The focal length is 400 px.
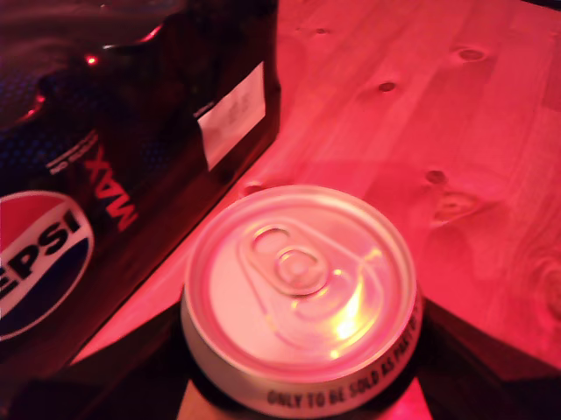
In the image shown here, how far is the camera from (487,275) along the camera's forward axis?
0.242 m

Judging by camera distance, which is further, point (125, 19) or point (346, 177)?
point (346, 177)

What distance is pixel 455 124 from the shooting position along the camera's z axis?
325 millimetres

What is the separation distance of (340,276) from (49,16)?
162mm

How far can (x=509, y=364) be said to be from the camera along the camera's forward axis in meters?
0.082

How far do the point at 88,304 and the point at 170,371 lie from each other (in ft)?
0.333

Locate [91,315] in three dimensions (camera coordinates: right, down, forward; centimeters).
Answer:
(-9.3, 4.8, 19.1)

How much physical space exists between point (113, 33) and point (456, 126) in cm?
26.4

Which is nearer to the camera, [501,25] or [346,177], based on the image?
[346,177]

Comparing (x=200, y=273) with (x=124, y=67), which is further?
(x=124, y=67)

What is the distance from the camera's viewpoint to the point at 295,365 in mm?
80

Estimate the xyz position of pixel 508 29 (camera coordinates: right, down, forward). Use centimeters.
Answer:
(23.9, -20.0, 42.7)

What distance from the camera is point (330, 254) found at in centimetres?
9.7

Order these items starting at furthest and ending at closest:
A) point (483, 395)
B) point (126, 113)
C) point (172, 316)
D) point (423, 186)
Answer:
point (423, 186), point (126, 113), point (172, 316), point (483, 395)

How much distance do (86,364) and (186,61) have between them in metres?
0.141

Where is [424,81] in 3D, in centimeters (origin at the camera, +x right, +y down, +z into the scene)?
(12.5, -12.0, 35.9)

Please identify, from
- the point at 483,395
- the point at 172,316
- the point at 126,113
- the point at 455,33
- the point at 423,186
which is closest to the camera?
the point at 483,395

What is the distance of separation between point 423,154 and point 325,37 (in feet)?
0.567

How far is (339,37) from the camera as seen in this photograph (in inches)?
15.56

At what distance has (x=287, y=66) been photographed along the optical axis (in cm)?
36.0

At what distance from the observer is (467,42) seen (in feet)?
1.326

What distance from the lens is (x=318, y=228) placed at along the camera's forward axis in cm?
10.3

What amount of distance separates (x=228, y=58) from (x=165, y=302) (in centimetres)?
13.5
